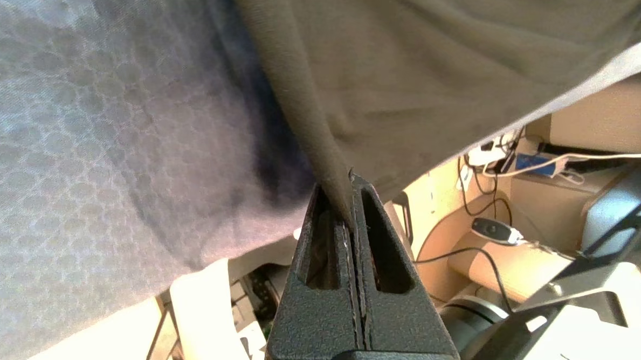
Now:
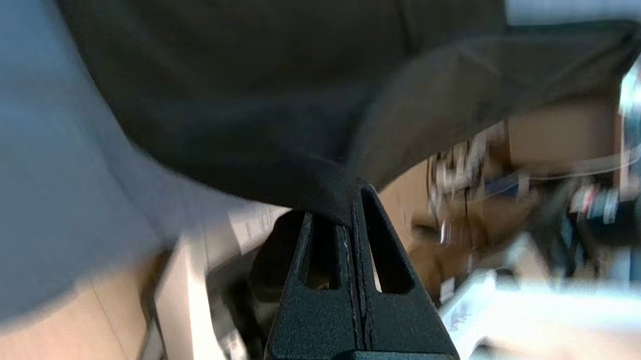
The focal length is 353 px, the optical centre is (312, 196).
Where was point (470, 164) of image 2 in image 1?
[506, 138]
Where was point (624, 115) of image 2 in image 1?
out of view
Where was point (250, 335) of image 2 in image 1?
[268, 316]
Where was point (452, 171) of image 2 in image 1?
[488, 145]
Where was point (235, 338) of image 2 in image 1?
[253, 322]
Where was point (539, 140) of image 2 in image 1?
[588, 116]
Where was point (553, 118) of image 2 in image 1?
[611, 92]
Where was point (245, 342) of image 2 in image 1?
[263, 326]
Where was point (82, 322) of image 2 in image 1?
hidden
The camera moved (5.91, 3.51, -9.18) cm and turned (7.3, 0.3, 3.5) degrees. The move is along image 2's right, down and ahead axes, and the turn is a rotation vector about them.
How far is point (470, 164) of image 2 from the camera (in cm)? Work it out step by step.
Same point in image 1: (506, 138)
Lens distortion: small
Corrected for the turn = (506, 138) rotated by (-7.3, -0.3, -3.5) degrees = (498, 172)
Parallax in x = 498 - 470 = 28 px
Pixels from centre = 498 - 312 = 186 px
Depth = (focal length * move right - pixels from centre * move ahead) / parallax = (353 * 5.91 - 186 * (-9.18)) / 28 = (2086.23 - (-1707.48)) / 28 = 3793.71 / 28 = 135.5 cm
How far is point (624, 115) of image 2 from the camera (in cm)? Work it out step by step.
Same point in image 1: out of view, so can't triangulate
Estimated depth ≈ 99.0 cm
